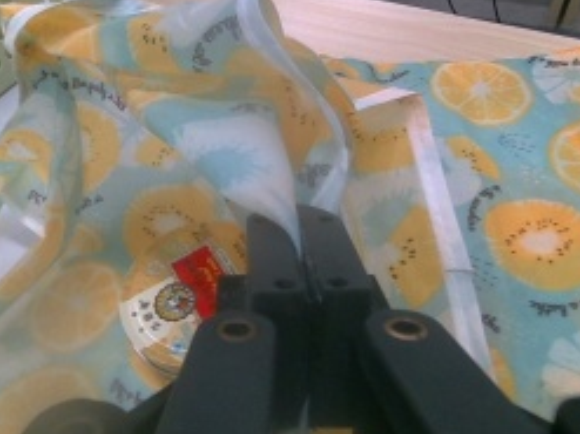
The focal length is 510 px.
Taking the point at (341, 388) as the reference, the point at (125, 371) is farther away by 13.3 cm.
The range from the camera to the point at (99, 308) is 23.3 cm.
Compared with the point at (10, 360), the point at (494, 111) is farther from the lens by 6.6 cm.
